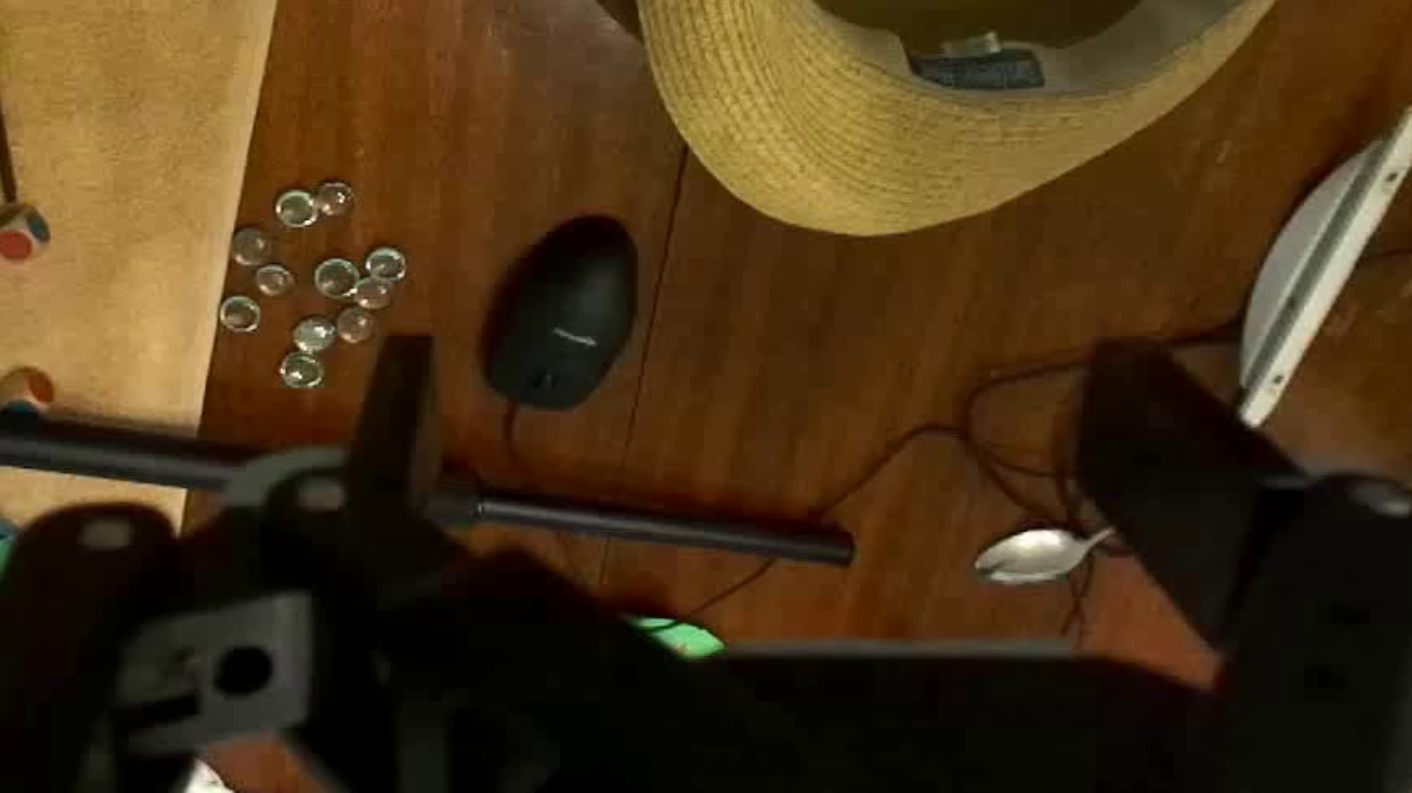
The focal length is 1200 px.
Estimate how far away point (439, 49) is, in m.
0.533
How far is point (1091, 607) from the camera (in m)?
0.754
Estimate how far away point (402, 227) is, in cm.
57.3
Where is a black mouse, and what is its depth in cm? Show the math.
Location: (560, 323)
Edges: (519, 403), (611, 219)
Size in the image = √((611 - 519)² + (403 - 219)²) = 206 px
True size ≈ 10.3 cm
Distance = focal length × true size / size in the image = 1200 × 10.3 / 206 = 60.0 cm
